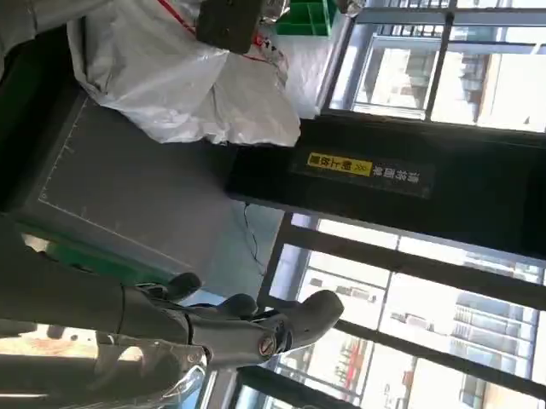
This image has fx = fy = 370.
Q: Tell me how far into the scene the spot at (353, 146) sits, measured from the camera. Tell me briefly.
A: It's about 55.7 cm away.
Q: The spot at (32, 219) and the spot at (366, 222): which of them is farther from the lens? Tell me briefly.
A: That would be the spot at (366, 222).
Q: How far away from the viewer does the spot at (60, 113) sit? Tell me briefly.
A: About 28.6 cm.
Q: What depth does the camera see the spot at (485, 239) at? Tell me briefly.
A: It's about 48.0 cm away.
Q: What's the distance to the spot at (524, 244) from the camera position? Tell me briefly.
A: Roughly 47.0 cm from the viewpoint.
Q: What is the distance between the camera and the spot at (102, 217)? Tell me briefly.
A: Around 34.5 cm.
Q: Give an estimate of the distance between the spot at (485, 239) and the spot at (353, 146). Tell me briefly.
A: Estimated: 21.0 cm.
